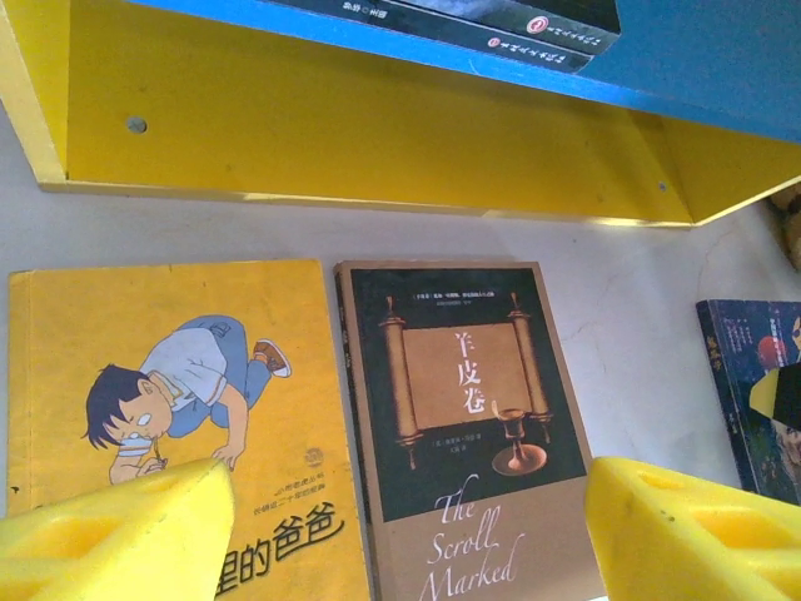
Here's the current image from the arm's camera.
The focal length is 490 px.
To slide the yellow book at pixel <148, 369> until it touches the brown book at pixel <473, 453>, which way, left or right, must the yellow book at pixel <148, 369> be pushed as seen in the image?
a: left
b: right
b
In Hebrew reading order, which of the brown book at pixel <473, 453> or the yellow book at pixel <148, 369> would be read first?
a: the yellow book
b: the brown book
b
